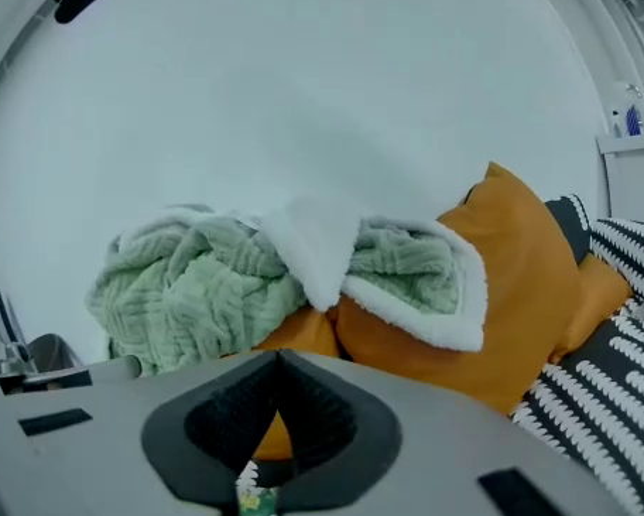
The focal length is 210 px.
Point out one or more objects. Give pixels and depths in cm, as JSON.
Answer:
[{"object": "white wall", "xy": [317, 77], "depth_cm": 42.8}]

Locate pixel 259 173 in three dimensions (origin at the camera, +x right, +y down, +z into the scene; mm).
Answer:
(-143, -201, 460)

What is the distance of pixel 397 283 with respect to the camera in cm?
30.8

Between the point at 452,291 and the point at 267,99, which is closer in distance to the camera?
the point at 452,291

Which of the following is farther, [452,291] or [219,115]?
[219,115]

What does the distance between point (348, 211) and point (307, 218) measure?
0.092 meters

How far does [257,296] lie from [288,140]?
1.223 ft

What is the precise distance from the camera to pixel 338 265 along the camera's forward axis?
315 mm

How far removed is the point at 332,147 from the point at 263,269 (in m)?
0.343

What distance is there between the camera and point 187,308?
9.76 inches

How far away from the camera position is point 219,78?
1.324ft

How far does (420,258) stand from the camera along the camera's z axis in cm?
29.2

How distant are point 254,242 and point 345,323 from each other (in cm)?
18.5

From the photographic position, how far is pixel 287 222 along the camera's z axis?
0.303 m

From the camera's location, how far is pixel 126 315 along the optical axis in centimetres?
24.3

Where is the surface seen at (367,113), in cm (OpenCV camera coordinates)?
(12.3, -34.2, 45.6)

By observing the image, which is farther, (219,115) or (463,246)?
(219,115)

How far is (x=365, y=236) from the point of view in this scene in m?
0.352
